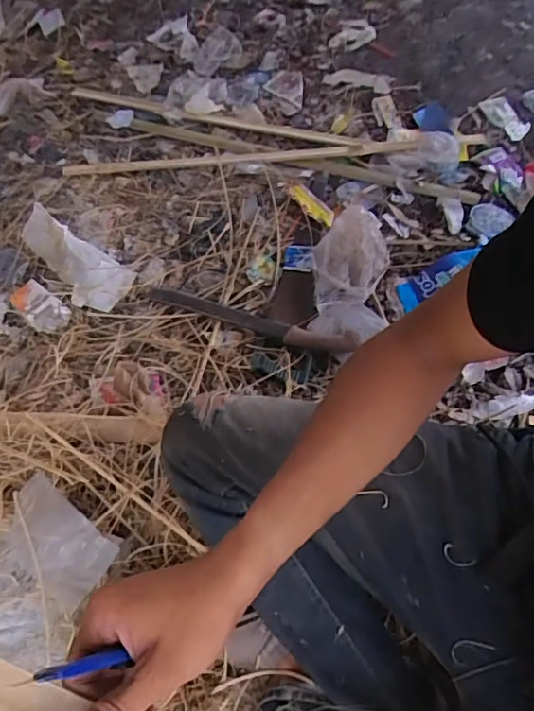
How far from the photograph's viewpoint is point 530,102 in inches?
45.53

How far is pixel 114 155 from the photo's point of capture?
3.888 ft

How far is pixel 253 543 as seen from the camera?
0.362m

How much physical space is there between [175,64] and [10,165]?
470mm

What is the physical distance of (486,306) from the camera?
1.207 ft

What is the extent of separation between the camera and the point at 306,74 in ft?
4.250

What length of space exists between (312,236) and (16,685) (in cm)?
87.0

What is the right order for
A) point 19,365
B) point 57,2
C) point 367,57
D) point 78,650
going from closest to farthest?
point 78,650 → point 19,365 → point 367,57 → point 57,2

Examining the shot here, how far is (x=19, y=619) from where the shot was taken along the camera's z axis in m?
0.629

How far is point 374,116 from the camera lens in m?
1.186

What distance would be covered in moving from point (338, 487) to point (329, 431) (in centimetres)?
4.3

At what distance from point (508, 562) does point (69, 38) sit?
155.8 centimetres

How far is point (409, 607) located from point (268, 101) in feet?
3.743

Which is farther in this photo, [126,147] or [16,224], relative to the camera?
[126,147]

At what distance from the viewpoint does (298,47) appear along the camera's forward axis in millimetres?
1345

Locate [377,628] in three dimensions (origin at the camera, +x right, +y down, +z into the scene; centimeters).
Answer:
(11.8, 29.3, 57.6)

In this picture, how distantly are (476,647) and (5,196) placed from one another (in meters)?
1.173

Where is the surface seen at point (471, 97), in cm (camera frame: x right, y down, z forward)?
(45.2, -56.9, 118.6)

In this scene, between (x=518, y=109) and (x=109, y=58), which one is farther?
(x=109, y=58)

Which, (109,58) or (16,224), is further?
(109,58)

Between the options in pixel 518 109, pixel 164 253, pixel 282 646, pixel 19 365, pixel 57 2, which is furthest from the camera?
pixel 57 2

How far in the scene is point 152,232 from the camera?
41.57 inches

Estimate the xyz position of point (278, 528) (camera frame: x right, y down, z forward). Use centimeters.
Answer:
(0.8, 12.1, 37.5)
